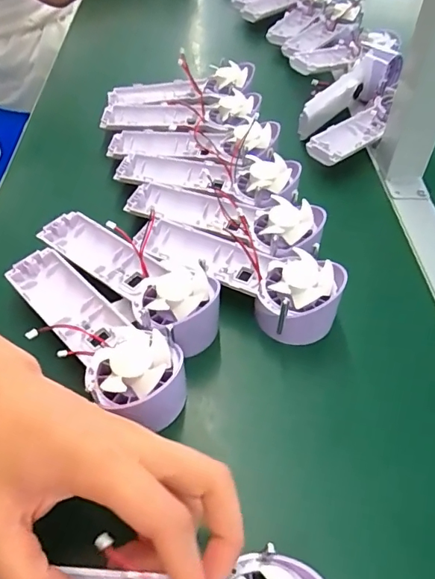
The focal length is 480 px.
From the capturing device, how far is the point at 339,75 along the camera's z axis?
579mm

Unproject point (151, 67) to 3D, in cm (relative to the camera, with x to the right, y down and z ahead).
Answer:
(-13.0, -43.5, 91.6)

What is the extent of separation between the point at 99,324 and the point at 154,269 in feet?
0.204

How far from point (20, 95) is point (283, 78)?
669 mm

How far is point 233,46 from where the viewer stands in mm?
768

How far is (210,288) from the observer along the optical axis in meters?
0.358

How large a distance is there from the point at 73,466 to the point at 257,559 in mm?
105

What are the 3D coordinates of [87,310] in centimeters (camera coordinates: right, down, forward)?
(-9.6, 1.5, 35.4)

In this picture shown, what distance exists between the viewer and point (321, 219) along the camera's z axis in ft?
1.265

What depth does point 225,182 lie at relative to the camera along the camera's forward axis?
452 millimetres

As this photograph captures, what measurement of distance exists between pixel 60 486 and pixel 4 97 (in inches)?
41.64

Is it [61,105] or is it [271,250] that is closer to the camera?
[271,250]

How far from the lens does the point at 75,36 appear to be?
97.5 centimetres

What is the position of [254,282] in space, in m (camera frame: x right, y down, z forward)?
(0.029, -0.006, 0.373)

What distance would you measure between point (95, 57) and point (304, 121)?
645mm

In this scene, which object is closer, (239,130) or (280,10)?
(239,130)

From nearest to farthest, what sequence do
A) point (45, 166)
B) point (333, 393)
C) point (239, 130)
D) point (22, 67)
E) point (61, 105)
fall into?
point (333, 393) < point (239, 130) < point (22, 67) < point (61, 105) < point (45, 166)

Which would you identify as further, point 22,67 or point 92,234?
point 22,67

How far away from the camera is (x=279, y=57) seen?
2.102 feet

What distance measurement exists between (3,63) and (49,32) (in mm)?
127

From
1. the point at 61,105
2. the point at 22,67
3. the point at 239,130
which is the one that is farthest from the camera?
the point at 61,105

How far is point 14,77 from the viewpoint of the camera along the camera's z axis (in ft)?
3.269

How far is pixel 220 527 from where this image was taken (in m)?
0.223
